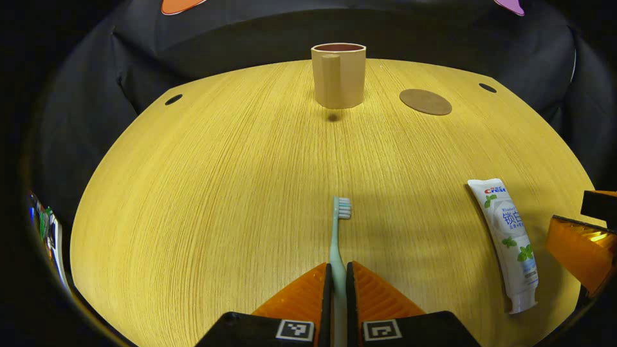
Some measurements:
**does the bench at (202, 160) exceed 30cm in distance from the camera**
nope

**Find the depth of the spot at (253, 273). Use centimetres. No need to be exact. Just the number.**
13

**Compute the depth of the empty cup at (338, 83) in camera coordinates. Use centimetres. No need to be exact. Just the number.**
23

